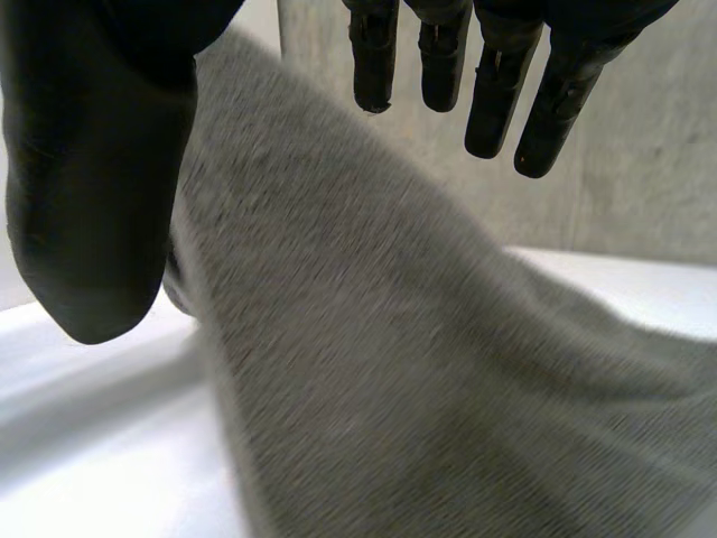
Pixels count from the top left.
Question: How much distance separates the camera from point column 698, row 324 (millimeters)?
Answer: 470 mm

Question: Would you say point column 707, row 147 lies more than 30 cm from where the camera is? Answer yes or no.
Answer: yes

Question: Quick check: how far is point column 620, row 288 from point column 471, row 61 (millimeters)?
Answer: 409 mm

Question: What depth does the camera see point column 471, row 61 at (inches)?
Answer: 27.4 in

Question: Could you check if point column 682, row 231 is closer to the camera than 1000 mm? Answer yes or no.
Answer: yes

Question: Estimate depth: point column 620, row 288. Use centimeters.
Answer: 56.1 cm

